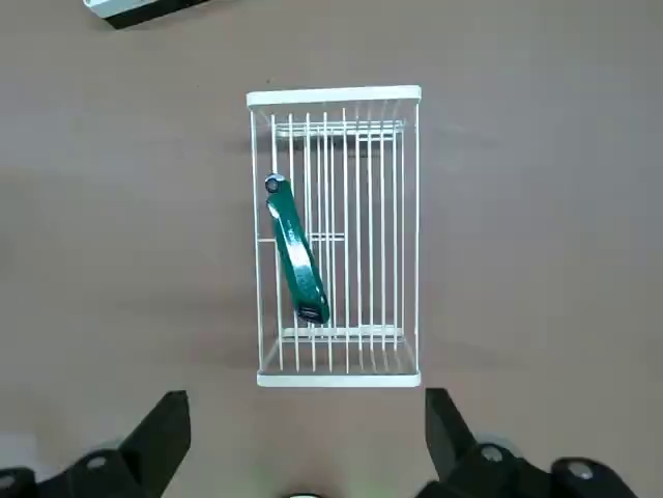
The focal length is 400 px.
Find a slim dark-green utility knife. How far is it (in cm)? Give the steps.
Pixel: (303, 275)
Opposite edges: (272, 174), (316, 323)
Span in pixels = sqrt((316 - 272)**2 + (323 - 174)**2) = 155 px
Real span ~ 16.8 cm
Distance from the camera = focal length * real span / span in pixels = 400 * 16.8 / 155 = 43.4 cm
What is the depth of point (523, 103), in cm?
56.1
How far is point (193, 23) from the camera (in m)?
0.574
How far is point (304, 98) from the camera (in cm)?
40.2
